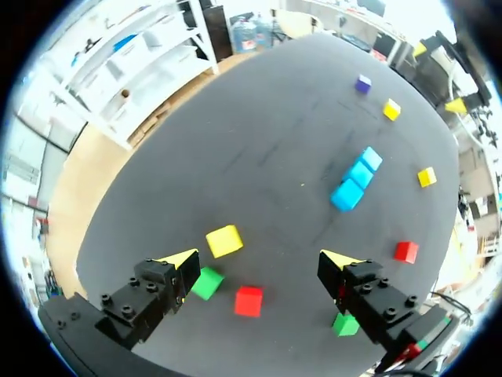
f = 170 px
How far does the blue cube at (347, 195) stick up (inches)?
1
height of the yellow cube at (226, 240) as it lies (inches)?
1
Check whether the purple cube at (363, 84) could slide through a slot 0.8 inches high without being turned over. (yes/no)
No
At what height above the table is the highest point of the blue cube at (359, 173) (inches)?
1
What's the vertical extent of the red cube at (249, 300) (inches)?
1
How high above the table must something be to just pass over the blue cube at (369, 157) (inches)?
1
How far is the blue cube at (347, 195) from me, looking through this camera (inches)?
7
